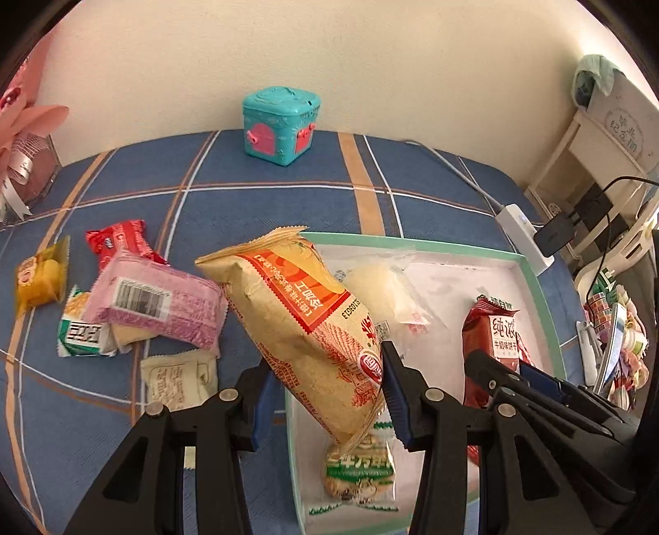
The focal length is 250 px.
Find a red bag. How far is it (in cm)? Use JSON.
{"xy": [127, 235], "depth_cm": 16.0}
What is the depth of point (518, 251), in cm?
30.0
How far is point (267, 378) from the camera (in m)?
0.085
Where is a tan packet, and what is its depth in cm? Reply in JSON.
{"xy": [314, 333], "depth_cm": 8.4}
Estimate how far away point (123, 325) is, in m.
0.132
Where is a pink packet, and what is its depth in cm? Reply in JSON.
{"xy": [136, 292], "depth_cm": 12.3}
